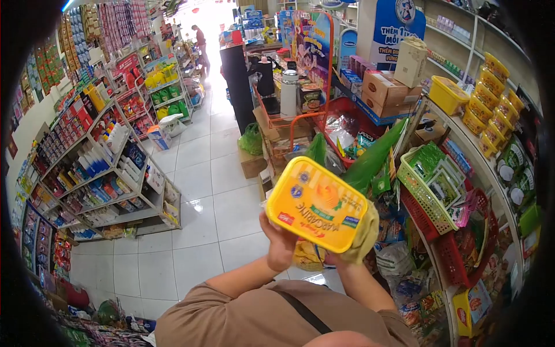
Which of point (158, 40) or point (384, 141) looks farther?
point (158, 40)

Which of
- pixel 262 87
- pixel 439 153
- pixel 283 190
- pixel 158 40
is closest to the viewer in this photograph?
pixel 283 190

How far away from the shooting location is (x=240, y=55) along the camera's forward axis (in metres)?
1.350

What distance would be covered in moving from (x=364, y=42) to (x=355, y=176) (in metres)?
0.624

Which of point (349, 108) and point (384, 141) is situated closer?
point (384, 141)

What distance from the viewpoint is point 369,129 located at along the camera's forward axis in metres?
0.914

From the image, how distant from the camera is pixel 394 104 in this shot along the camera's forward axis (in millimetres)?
617

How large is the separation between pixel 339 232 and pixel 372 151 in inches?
19.13

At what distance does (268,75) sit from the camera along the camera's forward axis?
38.23 inches

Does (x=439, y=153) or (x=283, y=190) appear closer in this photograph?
(x=283, y=190)

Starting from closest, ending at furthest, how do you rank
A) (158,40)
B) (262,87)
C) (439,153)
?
(439,153), (262,87), (158,40)

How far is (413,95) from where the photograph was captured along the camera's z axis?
22.82 inches

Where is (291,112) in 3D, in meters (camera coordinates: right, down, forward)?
(0.061, -0.252, 0.821)

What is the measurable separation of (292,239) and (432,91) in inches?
22.05

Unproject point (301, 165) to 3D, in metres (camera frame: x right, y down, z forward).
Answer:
(0.037, 0.001, 0.283)

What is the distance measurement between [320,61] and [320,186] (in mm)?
645

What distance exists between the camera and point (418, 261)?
620 mm

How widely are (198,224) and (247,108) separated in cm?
127.5

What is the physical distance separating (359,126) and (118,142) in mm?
1604

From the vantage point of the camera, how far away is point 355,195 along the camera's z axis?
299mm

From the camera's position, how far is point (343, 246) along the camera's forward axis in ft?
0.907

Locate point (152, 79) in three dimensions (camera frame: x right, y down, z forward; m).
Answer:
(-2.013, -1.372, 2.062)

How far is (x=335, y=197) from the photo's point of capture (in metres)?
0.289
